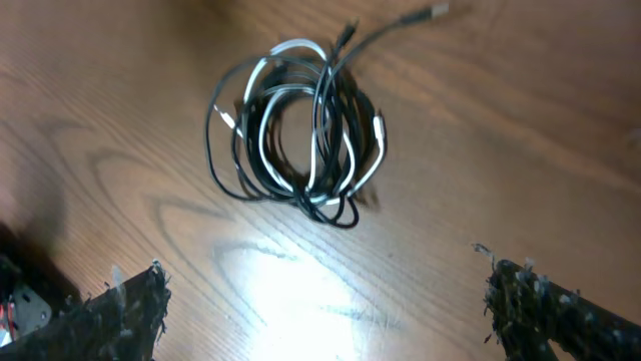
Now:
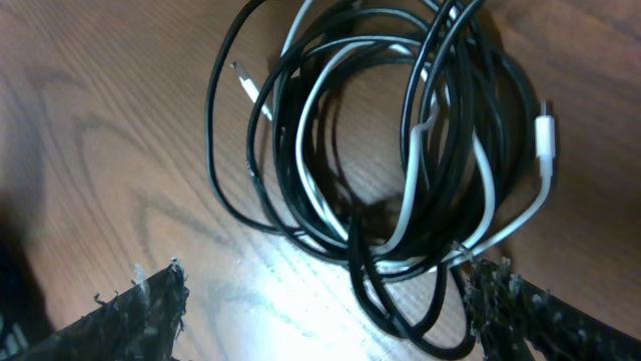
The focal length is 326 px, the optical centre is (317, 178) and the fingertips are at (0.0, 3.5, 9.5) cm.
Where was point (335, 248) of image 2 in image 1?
[288, 198]
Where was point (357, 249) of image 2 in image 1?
[296, 190]
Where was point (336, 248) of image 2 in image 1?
[288, 196]
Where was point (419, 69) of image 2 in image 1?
[317, 100]
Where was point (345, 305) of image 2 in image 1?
[299, 233]
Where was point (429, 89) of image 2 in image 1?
[323, 110]
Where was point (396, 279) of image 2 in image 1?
[318, 204]
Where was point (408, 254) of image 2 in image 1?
[322, 190]
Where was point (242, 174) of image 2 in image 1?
[226, 172]
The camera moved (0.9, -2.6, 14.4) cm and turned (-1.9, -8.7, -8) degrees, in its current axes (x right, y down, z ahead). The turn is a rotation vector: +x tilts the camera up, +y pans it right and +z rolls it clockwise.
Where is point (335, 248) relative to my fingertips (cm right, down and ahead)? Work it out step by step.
Match in image 1: (288, 198)
Lens distortion: small
With the camera's turn undone = (288, 198) rotated by (1.9, 8.7, 8) degrees = (336, 186)
Parallax in y = 186 − 248 = -62 px
Pixels from centre = 186 − 178 = 8 px
Depth = (focal length × move down − pixels from centre × move ahead) ÷ parallax = (326 × (-2.6) − 8 × 14.4) ÷ (-62) = (-847.6 − 115.2) ÷ (-62) = -962.8 ÷ (-62) = 15.5 cm
Right of the camera = (x − centre x) × depth ÷ focal length = (335 − 317) × 15.5 ÷ 326 = 0.9 cm
Down from the camera = (y − centre y) × depth ÷ focal length = (248 − 178) × 15.5 ÷ 326 = 3.3 cm
Offset = (right, down, depth) − fingertips = (0.9, 3.3, 15.5) − (0.0, 3.5, 9.5) = (0.9, -0.2, 6.0) cm
Between the fingers? no
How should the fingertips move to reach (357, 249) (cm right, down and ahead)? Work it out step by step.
Match in image 1: (296, 190)
Lens distortion: small
With the camera's turn undone = (296, 190) rotated by (1.9, 8.7, 8) degrees = (345, 180)
Parallax in y = 180 − 249 = -69 px
Pixels from centre = 180 − 178 = 2 px
Depth = (focal length × move down − pixels from centre × move ahead) ÷ parallax = (326 × (-2.6) − 2 × 14.4) ÷ (-69) = (-847.6 − 28.8) ÷ (-69) = -876.4 ÷ (-69) = 12.7 cm
Right of the camera = (x − centre x) × depth ÷ focal length = (357 − 317) × 12.7 ÷ 326 = 1.6 cm
Down from the camera = (y − centre y) × depth ÷ focal length = (249 − 178) × 12.7 ÷ 326 = 2.8 cm
Offset = (right, down, depth) − fingertips = (1.6, 2.8, 12.7) − (0.0, 3.5, 9.5) = (1.6, -0.7, 3.2) cm
Between the fingers? no
